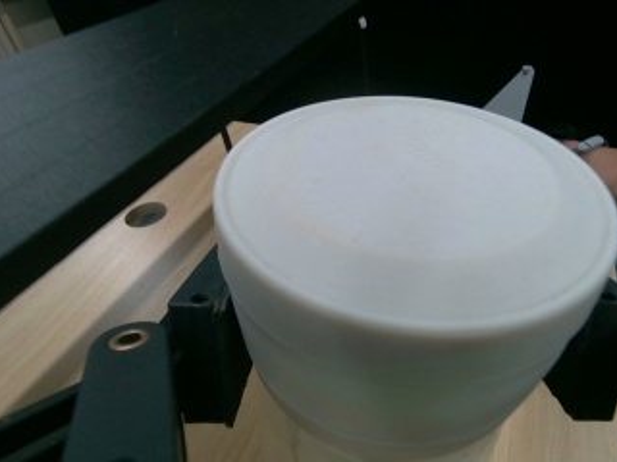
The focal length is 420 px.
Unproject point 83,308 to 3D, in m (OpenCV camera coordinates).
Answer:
(-0.212, 0.074, 0.411)

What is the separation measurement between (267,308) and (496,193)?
41mm

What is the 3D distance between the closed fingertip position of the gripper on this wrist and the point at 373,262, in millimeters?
56

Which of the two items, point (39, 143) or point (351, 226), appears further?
point (39, 143)

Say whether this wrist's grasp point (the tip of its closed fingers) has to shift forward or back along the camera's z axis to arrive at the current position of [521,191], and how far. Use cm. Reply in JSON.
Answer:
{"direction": "back", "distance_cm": 4.6}

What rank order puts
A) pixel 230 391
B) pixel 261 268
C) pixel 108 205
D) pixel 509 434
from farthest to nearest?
pixel 509 434 → pixel 108 205 → pixel 230 391 → pixel 261 268

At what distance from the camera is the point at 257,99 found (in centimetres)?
25.3

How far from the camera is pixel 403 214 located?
64mm

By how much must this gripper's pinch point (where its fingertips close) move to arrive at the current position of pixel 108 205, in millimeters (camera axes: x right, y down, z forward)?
(-97, -18, 60)

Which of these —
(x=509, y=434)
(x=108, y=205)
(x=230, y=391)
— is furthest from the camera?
(x=509, y=434)

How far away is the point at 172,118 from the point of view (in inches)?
8.36

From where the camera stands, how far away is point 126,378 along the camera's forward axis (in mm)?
62

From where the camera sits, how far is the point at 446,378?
55mm

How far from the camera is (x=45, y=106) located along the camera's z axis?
0.235m

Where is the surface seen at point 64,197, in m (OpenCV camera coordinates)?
(-0.092, -0.013, 0.164)

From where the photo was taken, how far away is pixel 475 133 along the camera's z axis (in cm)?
7.9

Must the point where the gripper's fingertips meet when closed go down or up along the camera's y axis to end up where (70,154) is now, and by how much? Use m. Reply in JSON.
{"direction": "up", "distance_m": 0.041}

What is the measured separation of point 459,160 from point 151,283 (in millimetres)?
407

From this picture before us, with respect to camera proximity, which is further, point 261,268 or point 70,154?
point 70,154

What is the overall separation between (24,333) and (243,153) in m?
0.415

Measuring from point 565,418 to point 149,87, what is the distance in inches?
13.12

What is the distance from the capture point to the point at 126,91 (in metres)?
0.245

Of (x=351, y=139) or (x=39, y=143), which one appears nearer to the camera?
(x=351, y=139)

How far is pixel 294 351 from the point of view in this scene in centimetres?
6.1

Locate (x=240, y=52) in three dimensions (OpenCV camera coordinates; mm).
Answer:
(-46, -120, 285)

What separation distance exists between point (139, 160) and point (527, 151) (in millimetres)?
157

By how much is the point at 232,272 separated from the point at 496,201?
0.043 m
